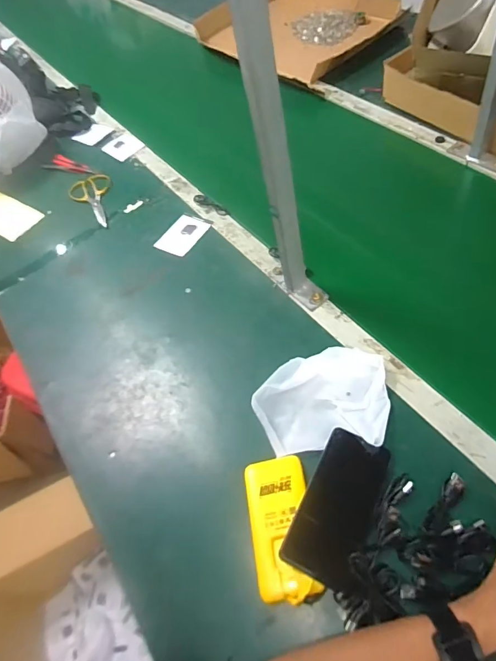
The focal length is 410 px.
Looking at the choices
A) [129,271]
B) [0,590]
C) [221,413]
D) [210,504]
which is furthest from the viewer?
[0,590]

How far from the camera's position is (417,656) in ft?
1.125

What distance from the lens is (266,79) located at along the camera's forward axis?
39.3 centimetres

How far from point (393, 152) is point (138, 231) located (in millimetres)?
551

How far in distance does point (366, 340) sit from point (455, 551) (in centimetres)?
26.7

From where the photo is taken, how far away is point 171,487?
51.8 cm

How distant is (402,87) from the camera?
0.785 meters

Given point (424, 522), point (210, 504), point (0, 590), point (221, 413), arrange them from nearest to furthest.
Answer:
point (424, 522) < point (210, 504) < point (221, 413) < point (0, 590)

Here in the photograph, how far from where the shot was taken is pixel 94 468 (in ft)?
1.812

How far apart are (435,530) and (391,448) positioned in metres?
0.094

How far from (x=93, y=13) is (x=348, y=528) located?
2.056 metres

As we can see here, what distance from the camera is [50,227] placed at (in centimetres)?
83.0

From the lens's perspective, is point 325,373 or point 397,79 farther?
point 397,79

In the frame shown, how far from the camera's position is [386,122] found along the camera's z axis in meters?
0.828

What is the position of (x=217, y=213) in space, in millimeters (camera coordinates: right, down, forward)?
(-56, -219, 769)

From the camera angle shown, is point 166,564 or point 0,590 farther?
point 0,590

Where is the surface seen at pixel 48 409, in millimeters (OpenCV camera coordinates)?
(-282, 112, 615)

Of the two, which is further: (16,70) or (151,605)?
(16,70)

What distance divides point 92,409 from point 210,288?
252 mm

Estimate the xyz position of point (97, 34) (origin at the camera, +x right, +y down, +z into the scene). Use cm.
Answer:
(-61.1, -121.3, 168.4)

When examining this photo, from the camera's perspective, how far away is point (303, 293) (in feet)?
2.075

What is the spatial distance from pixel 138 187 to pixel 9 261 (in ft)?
0.911

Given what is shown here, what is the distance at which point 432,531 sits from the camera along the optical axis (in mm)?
426
